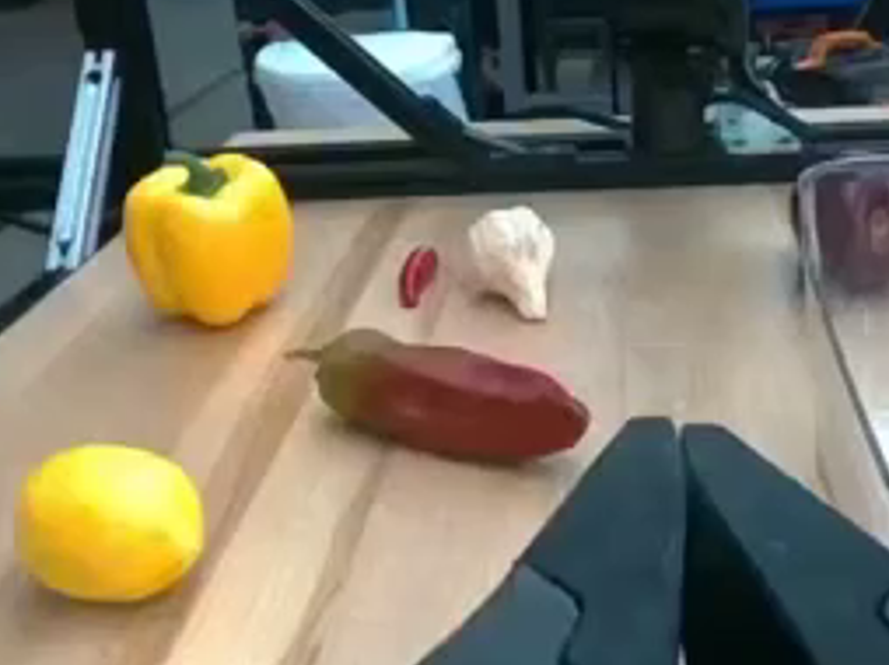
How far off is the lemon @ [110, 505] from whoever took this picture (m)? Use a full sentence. The camera sees the lemon @ [110, 505] at a depth of 0.359 meters.
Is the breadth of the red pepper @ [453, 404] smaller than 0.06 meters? yes
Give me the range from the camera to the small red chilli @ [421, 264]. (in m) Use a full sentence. Looking through the camera, the small red chilli @ [421, 264] is about 0.626 meters away.
